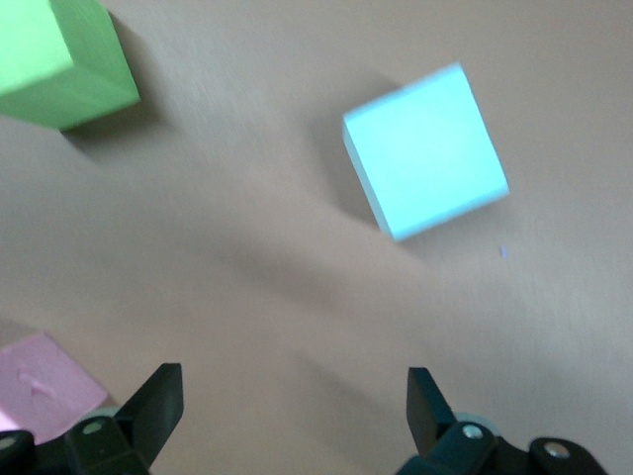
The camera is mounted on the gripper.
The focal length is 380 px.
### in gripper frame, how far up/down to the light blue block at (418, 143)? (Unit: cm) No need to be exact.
Up: 11 centimetres

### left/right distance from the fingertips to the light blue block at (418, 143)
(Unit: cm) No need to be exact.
Right: 6 centimetres

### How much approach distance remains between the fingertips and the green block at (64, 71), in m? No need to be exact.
Roughly 0.03 metres

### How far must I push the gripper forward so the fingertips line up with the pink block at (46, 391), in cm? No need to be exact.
Roughly 6 centimetres

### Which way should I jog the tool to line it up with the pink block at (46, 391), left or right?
Left

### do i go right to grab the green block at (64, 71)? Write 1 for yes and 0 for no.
0

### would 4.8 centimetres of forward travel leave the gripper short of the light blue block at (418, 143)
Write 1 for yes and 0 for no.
0

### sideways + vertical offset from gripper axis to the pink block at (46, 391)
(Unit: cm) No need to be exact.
Left: 15 centimetres and down: 3 centimetres

